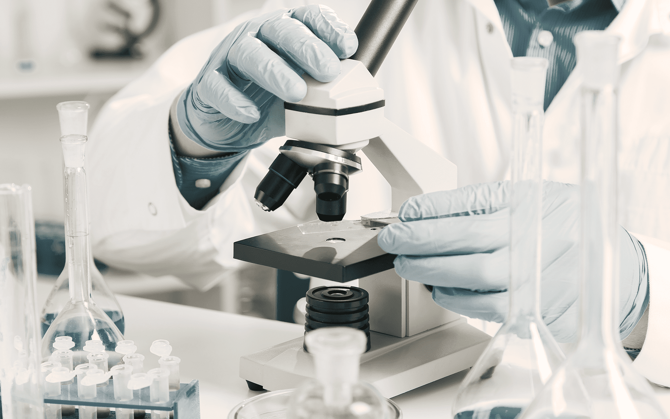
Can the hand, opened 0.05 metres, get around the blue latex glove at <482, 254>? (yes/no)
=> no
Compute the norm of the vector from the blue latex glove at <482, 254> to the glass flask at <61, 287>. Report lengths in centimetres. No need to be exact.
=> It comes to 29 centimetres.
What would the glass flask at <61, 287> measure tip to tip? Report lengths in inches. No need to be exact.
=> 6 inches end to end.
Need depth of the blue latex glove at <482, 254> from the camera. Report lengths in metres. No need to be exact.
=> That's 0.69 metres.
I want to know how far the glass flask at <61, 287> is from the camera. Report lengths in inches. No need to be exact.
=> Its depth is about 28 inches.
